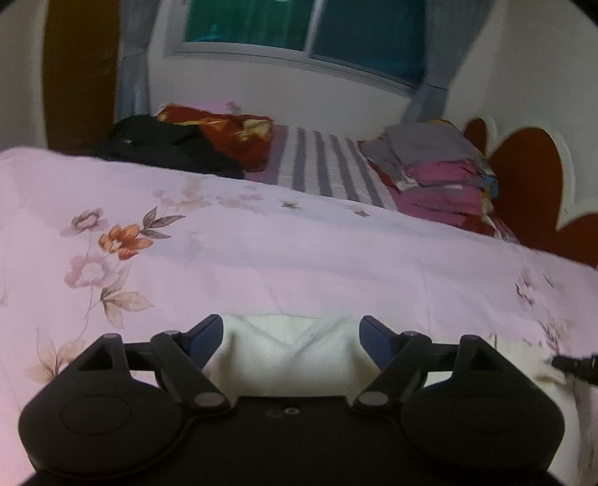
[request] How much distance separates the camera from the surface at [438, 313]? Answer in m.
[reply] around 0.252 m
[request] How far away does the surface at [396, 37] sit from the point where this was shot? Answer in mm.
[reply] around 1206 mm
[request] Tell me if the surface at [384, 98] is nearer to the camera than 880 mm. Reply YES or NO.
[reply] NO
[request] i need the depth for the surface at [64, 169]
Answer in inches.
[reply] around 12.1 in
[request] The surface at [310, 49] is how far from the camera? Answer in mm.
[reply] around 1296 mm
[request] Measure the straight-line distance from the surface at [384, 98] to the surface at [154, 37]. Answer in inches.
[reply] around 56.8 in
